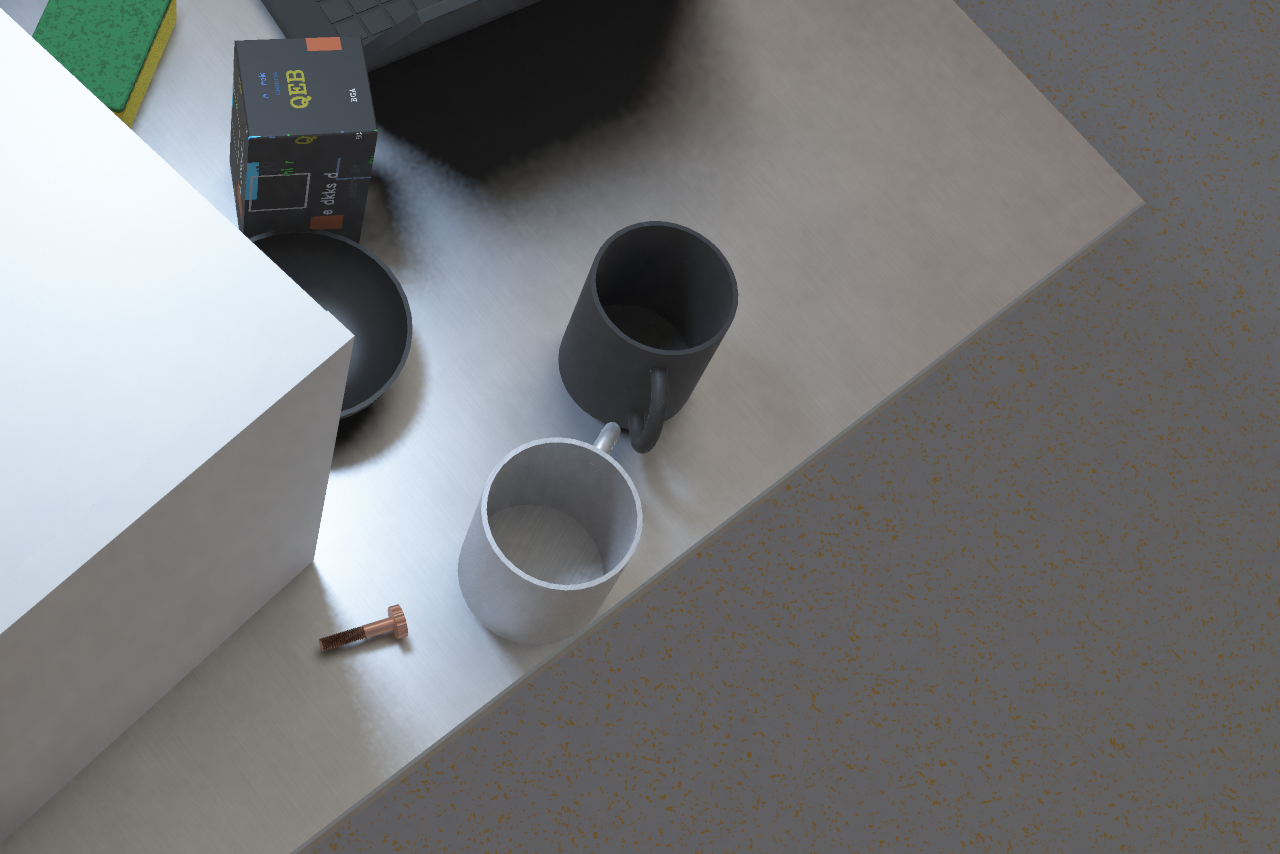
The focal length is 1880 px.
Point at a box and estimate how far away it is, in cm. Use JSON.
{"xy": [301, 135], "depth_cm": 105.1}
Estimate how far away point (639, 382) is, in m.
1.108
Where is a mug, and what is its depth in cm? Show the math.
Position in the image: (550, 537)
Opposite edges: (458, 562), (642, 518)
Size in pixels = √((642 − 458)² + (562 − 518)²) = 189 px
Physical size ≈ 11.2 cm
Distance from the camera = focal length × physical size / size in pixels = 1880 × 11.2 / 189 = 111.4 cm
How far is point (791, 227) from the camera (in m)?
1.256
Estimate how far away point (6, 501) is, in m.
0.767
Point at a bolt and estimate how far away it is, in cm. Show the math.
Position in the image: (369, 630)
Opposite edges: (320, 647), (405, 618)
Size in pixels = √((405 − 320)² + (647 − 618)²) = 90 px
Physical size ≈ 5.0 cm
Distance from the camera = focal length × physical size / size in pixels = 1880 × 5.0 / 90 = 104.4 cm
